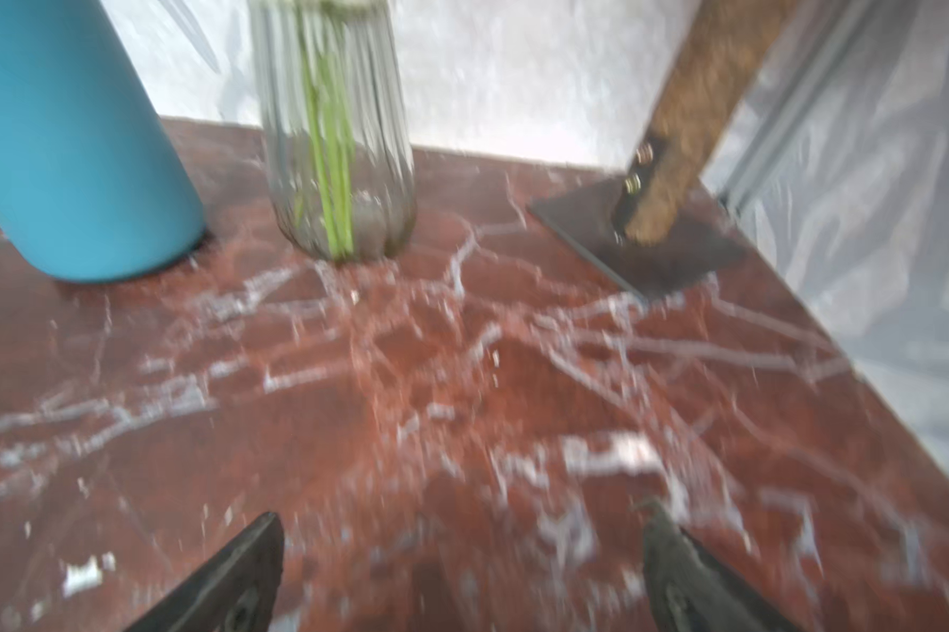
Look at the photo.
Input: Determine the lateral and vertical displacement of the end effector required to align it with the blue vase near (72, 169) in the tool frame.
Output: Left: 20.0 cm, up: 7.1 cm.
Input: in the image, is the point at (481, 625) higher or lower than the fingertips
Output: Lower.
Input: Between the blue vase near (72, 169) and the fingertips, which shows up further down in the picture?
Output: The fingertips.
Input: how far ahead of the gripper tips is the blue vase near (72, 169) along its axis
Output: 13.3 cm.
